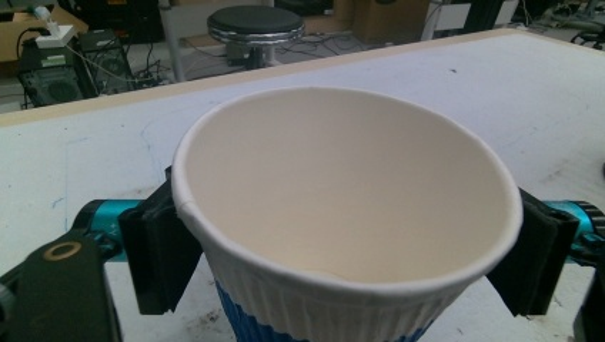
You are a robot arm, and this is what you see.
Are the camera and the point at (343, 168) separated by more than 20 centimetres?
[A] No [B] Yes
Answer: [A] No
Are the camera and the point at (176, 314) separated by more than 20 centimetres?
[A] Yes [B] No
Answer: [B] No
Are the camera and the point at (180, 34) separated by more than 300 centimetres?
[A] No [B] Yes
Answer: [A] No
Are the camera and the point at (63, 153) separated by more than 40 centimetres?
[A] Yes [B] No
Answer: [B] No
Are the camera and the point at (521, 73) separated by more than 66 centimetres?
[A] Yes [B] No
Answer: [B] No
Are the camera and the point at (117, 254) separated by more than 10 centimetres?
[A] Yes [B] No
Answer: [B] No
